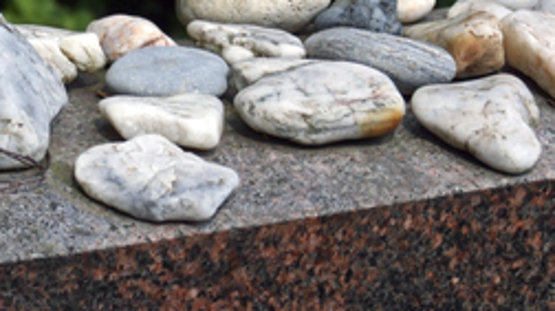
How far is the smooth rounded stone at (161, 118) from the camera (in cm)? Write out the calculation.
Opposite edges: (101, 113), (224, 113)
Physical size: about 18.8 cm
Size in the image = 224 - 101 = 123 px
Focal length: about 1270 px
Depth = focal length * physical size / size in the image = 1270 * 18.8 / 123 = 194.1 cm
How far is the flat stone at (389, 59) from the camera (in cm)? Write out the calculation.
Opposite edges: (312, 34), (451, 81)
Physical size: about 24.3 cm
Size in the image = sqrt((451 - 312)^2 + (81 - 34)^2) = 147 px
Depth = focal length * physical size / size in the image = 1270 * 24.3 / 147 = 209.9 cm
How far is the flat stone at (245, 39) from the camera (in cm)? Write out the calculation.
Opposite edges: (189, 36), (304, 47)
Physical size: about 20.1 cm
Size in the image = sqrt((304 - 189)^2 + (47 - 36)^2) = 116 px
Depth = focal length * physical size / size in the image = 1270 * 20.1 / 116 = 220.1 cm
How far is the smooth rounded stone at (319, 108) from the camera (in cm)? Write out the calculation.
Opposite edges: (237, 114), (398, 91)
Physical size: about 24.9 cm
Size in the image = sqrt((398 - 237)^2 + (114 - 91)^2) = 163 px
Depth = focal length * physical size / size in the image = 1270 * 24.9 / 163 = 194.0 cm
